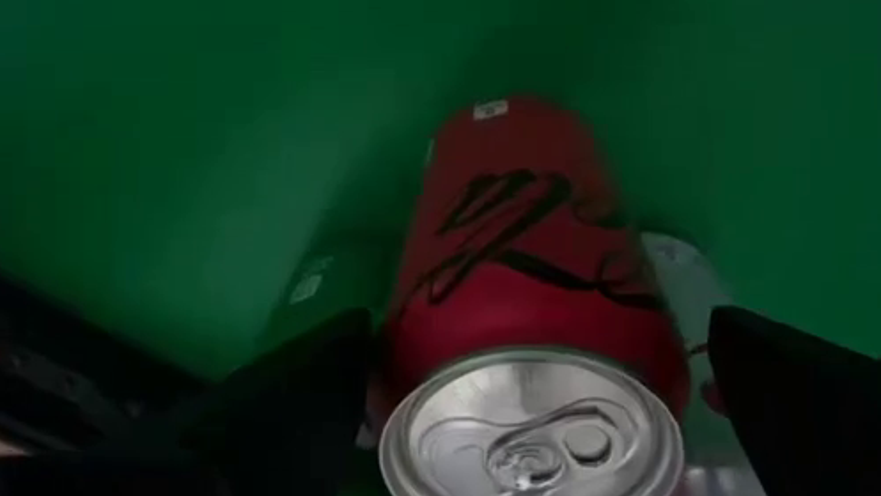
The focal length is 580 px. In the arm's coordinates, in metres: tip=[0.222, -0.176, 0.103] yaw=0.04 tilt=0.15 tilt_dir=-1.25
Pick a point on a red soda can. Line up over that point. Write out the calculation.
Red soda can: pixel (516, 248)
Where the gripper would land: (537, 336)
Gap right in the image ≈ -0.003 m
Gap up in the image ≈ 0.016 m
Image right, in the arm's axes = (cos(yaw), sin(yaw)) = (cos(0.04), sin(0.04)) = (0.999, 0.040)
Image up, in the arm's axes = (-sin(yaw), cos(yaw)) = (-0.040, 0.999)
Move = gap right * image right + gap up * image up = -0.003 * (0.999, 0.040) + 0.016 * (-0.040, 0.999) = (-0.004, 0.016) m
Goal = tip + move = (0.222, -0.176) + (-0.004, 0.016) = (0.218, -0.160) m
Length of the move = sqrt((-0.004)^2 + 0.016^2) = 0.016 m
Already lined up (within 0.02 m)? 0.016 < 0.02, so yes
